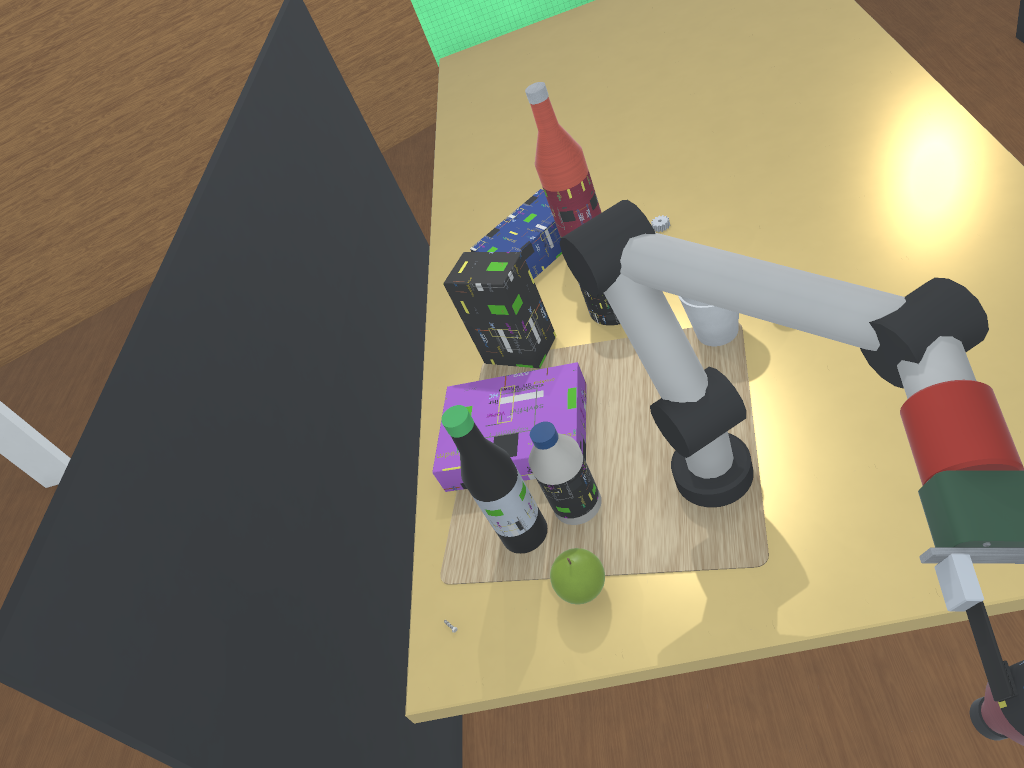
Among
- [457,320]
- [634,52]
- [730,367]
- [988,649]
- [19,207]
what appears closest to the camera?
[988,649]

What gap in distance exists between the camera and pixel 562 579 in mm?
829

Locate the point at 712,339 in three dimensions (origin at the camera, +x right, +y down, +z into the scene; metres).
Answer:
(0.273, -0.061, 1.039)

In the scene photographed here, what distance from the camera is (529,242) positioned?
49.32 inches

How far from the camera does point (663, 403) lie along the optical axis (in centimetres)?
80.8

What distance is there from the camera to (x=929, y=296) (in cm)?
65.6

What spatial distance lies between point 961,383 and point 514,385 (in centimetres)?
57.8

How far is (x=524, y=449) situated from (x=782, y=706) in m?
0.947

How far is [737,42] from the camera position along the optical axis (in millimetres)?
1602

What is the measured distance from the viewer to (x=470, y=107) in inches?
71.76

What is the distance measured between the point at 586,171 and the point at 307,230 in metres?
0.717

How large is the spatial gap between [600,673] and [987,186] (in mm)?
873

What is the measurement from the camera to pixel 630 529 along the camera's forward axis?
0.902 m

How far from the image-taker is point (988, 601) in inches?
28.45

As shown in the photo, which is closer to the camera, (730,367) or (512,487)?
(512,487)

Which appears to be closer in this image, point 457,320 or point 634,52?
point 457,320

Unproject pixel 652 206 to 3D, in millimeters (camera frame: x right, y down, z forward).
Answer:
(243, -307, 1317)
